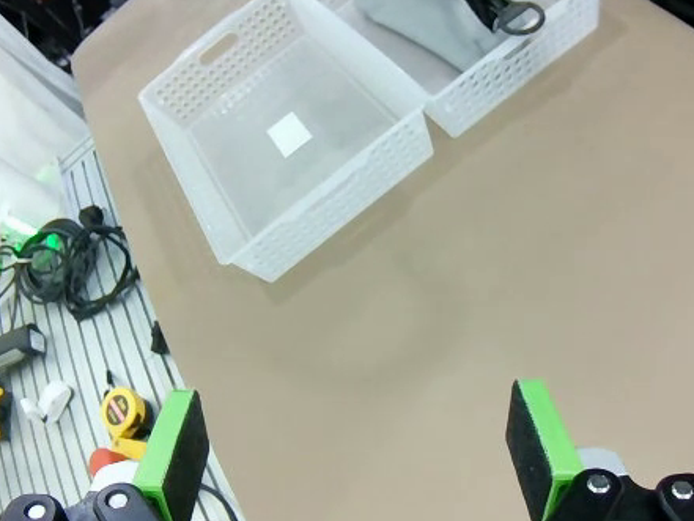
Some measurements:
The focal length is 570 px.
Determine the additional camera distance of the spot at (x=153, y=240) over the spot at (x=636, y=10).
The spot at (x=153, y=240) is 125 millimeters farther back.

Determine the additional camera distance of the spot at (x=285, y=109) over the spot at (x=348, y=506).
The spot at (x=285, y=109) is 195 millimeters farther back.

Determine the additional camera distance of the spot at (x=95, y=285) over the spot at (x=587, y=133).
The spot at (x=95, y=285) is 366 millimeters farther back.

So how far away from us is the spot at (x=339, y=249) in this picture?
The camera is 509 millimeters from the spot at (x=339, y=249).

